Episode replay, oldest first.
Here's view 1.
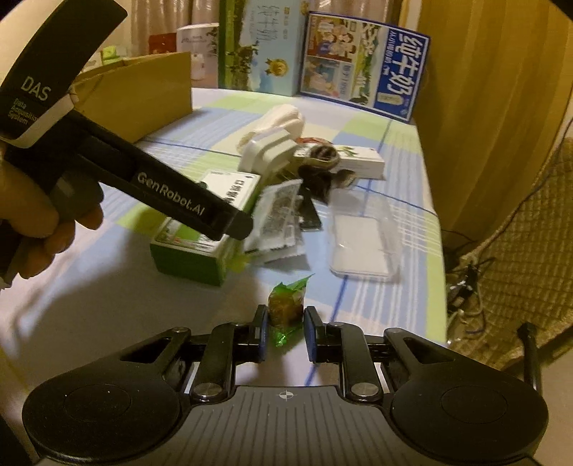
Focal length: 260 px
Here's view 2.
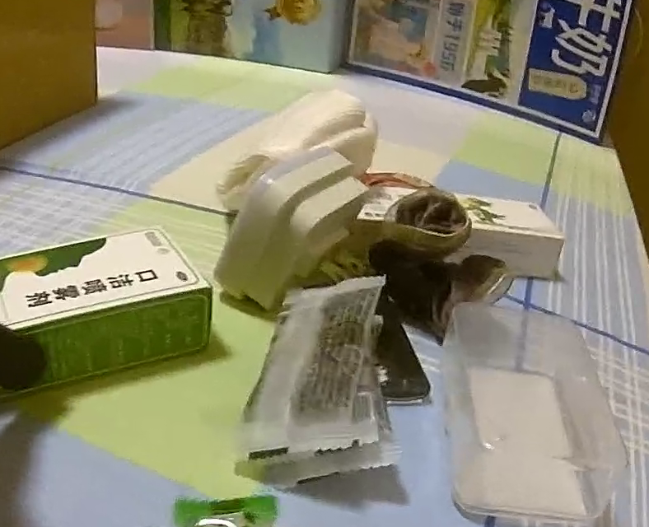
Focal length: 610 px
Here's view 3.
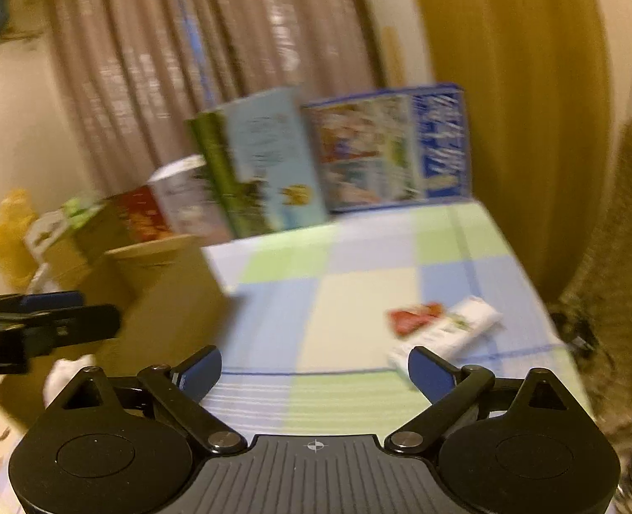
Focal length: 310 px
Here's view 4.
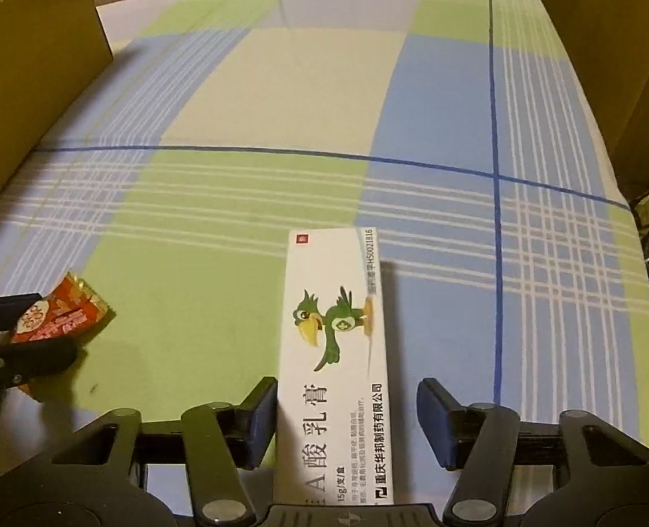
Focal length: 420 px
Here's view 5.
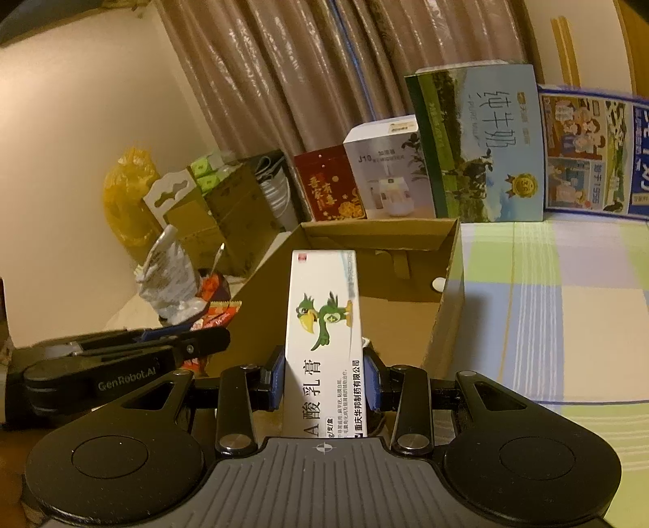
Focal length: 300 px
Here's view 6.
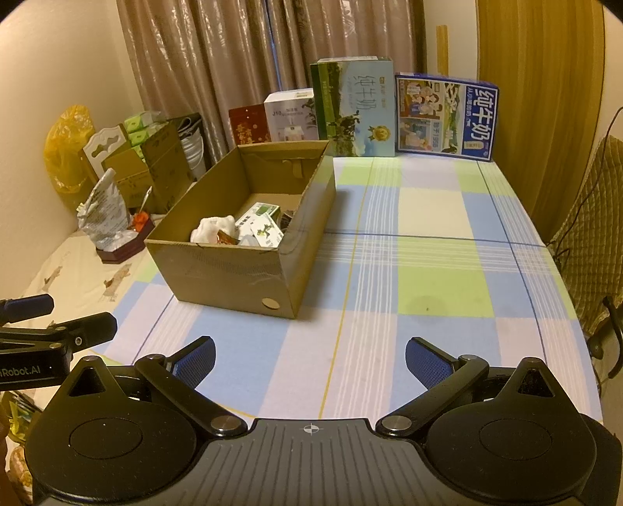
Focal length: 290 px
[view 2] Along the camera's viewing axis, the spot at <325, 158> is 265 millimetres out.
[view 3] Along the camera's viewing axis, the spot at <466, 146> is 490 millimetres out.
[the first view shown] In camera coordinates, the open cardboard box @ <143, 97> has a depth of 331 millimetres.
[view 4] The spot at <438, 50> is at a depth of 319 millimetres.
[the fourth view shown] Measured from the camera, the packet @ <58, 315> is 186 millimetres away.
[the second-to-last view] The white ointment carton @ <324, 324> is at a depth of 140 millimetres.
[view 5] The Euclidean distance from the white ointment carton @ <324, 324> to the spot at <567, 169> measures 518 millimetres.
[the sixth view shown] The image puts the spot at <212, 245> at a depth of 336 millimetres.
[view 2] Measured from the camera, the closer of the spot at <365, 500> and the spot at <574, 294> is the spot at <365, 500>.
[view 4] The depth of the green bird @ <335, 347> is 138 millimetres.
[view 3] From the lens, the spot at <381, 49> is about 1138 millimetres away.
